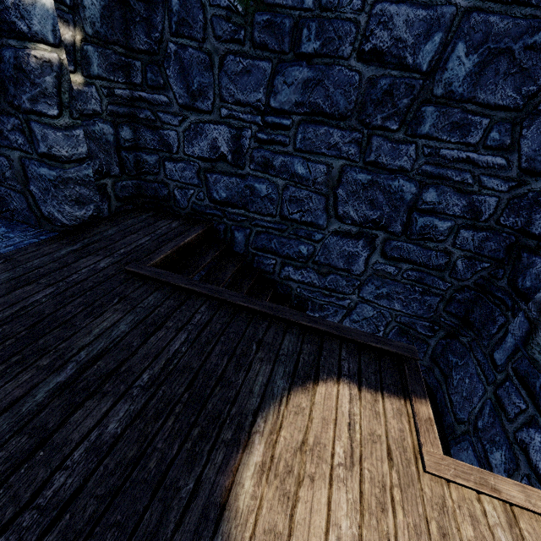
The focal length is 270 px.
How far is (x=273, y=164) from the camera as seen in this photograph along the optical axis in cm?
410

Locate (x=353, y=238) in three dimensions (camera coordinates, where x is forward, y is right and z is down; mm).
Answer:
(4273, 1315, -501)

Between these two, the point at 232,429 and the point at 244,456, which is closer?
the point at 244,456

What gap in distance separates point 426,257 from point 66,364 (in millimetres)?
4510

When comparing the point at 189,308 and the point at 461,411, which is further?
the point at 461,411

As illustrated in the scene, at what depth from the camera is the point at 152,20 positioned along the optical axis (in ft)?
12.1

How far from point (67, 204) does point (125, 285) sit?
1541 mm

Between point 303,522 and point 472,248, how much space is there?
3992mm

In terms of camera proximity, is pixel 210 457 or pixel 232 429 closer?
pixel 210 457

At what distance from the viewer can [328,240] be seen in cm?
440

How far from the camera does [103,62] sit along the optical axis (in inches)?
145

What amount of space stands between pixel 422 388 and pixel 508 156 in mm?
3040

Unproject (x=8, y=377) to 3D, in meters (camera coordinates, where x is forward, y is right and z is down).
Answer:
(1.91, -1.85, 0.75)

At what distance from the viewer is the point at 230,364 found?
230cm

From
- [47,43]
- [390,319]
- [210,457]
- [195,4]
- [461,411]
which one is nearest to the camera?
[210,457]

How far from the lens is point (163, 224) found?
4492 mm

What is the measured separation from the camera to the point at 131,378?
205cm

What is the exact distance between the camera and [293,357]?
2473mm

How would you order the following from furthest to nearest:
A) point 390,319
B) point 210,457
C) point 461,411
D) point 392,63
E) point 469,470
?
1. point 390,319
2. point 461,411
3. point 392,63
4. point 469,470
5. point 210,457

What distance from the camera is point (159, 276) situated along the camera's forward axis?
10.2 feet

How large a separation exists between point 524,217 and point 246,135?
3.88m

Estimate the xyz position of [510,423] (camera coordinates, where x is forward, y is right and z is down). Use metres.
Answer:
(3.02, 2.67, 1.70)

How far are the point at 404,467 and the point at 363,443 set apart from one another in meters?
0.27
